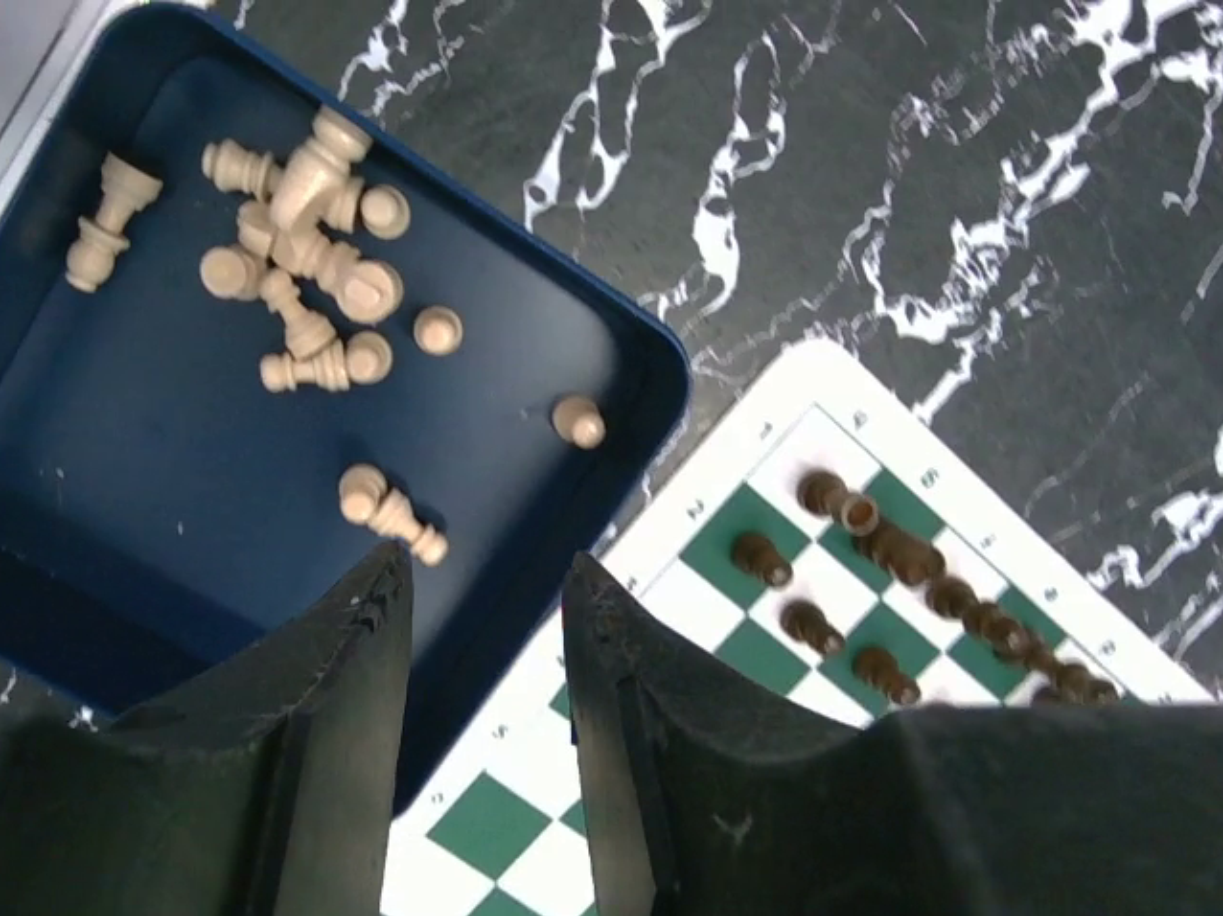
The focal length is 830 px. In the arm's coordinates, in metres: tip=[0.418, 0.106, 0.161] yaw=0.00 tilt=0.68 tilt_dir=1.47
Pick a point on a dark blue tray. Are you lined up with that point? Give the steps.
Dark blue tray: at (96, 518)
Spot straight below the gripper: (456, 439)
Error right in the picture ≈ -0.124 m
Error up in the picture ≈ -0.026 m
Picture right, in the arm's axes = (cos(yaw), sin(yaw)) = (cos(0.00), sin(0.00)) = (1.000, 0.000)
Picture up, in the arm's axes = (-sin(yaw), cos(yaw)) = (0.000, 1.000)
Move = error right × picture right + error up × picture up = -0.124 × (1.000, 0.000) + (-0.026) × (0.000, 1.000) = (-0.124, -0.026) m
Target = tip + move = (0.418, 0.106) + (-0.124, -0.026) = (0.294, 0.080) m
Distance to move = √((-0.124)² + (-0.026)²) = 0.127 m
Lined up (within 0.02 m)? 0.127 ≥ 0.02, so no
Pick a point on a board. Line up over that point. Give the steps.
Board: at (485, 844)
Spot straight below the gripper: (456, 439)
Error right in the picture ≈ 0.010 m
Error up in the picture ≈ -0.163 m
Picture right, in the arm's axes = (cos(yaw), sin(yaw)) = (cos(0.00), sin(0.00)) = (1.000, 0.000)
Picture up, in the arm's axes = (-sin(yaw), cos(yaw)) = (0.000, 1.000)
Move = error right × picture right + error up × picture up = 0.010 × (1.000, 0.000) + (-0.163) × (0.000, 1.000) = (0.010, -0.163) m
Target = tip + move = (0.418, 0.106) + (0.010, -0.163) = (0.428, -0.057) m
Distance to move = √(0.010² + (-0.163)²) = 0.163 m
Lined up before moving (within 0.02 m)? 0.163 ≥ 0.02, so no
